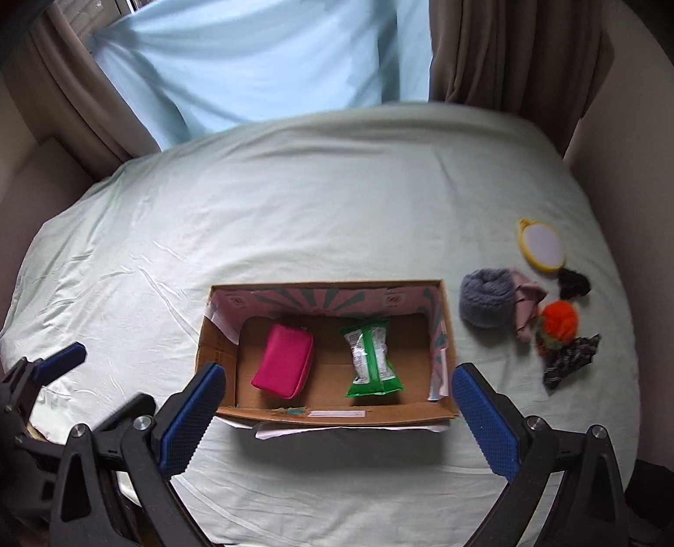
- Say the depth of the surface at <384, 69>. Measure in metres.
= 0.721
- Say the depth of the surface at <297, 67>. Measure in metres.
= 0.711
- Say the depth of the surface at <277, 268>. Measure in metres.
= 0.447
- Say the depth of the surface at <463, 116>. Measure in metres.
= 0.563
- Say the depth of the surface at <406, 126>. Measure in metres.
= 0.575
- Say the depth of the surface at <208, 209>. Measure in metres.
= 0.554
